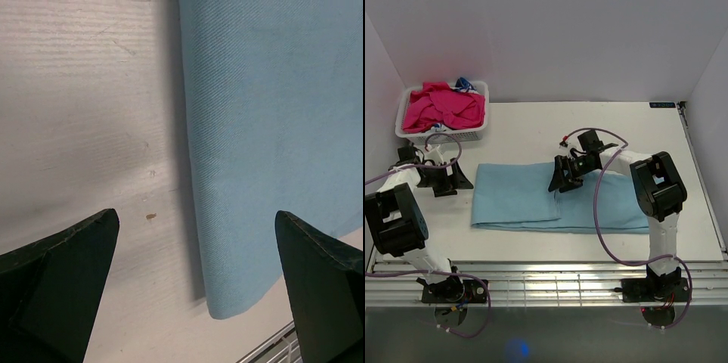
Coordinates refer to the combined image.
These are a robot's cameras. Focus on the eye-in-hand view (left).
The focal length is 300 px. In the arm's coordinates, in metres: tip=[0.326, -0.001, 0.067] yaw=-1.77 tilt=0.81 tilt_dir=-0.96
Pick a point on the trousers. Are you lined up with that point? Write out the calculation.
Trousers: at (302, 113)
Going straight down, the gripper lands at: (151, 188)
Error right in the image ≈ 0.125 m
Error up in the image ≈ 0.042 m
Image right, in the arm's axes = (cos(yaw), sin(yaw)) = (cos(-1.77), sin(-1.77)) = (-0.198, -0.980)
Image up, in the arm's axes = (-sin(yaw), cos(yaw)) = (0.980, -0.198)
Move = error right × image right + error up × image up = 0.125 × (-0.198, -0.980) + 0.042 × (0.980, -0.198) = (0.016, -0.131) m
Target = tip + move = (0.326, -0.001) + (0.016, -0.131) = (0.342, -0.132) m
Length of the move = √(0.016² + (-0.131)²) = 0.132 m
Lined up (within 0.02 m)? 0.132 ≥ 0.02, so no
